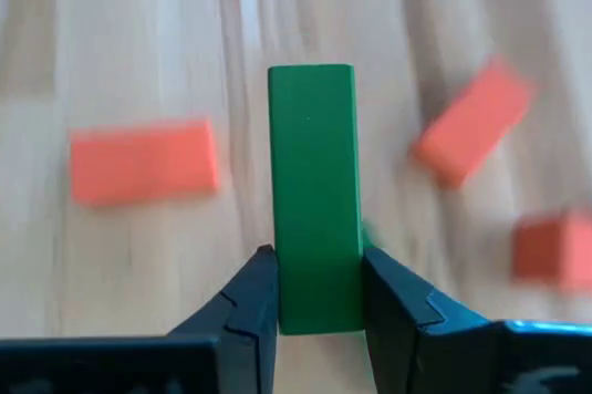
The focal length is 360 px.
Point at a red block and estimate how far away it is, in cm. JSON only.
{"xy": [568, 244], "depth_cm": 15.0}
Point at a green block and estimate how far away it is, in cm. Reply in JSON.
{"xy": [312, 89], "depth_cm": 10.2}
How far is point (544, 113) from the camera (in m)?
0.20
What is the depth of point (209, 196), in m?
0.17
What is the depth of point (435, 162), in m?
0.17
